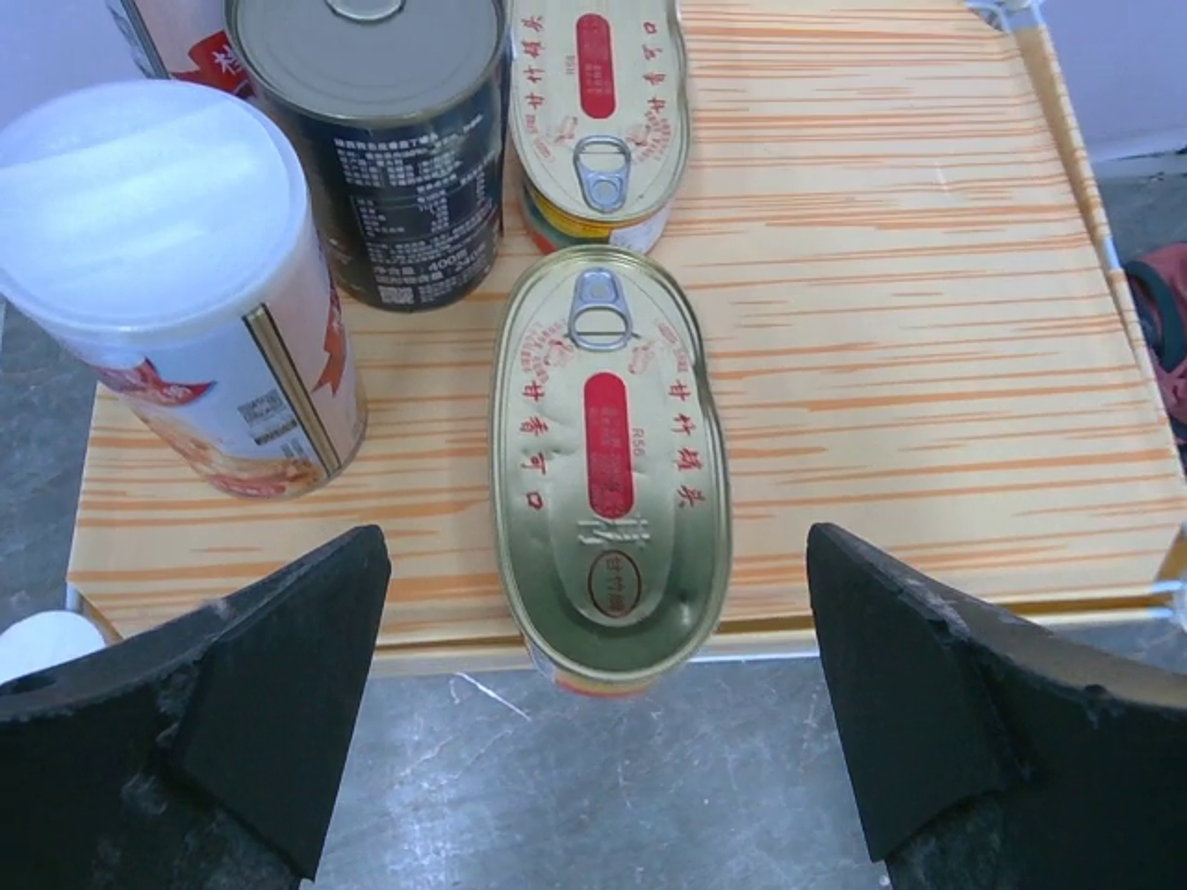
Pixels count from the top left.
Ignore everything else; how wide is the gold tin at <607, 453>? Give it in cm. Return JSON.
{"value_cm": 7.1}
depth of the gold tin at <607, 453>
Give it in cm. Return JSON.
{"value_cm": 22.4}
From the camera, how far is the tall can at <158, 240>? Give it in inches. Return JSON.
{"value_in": 5.8}
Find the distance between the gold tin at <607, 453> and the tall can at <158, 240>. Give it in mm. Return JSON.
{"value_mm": 128}
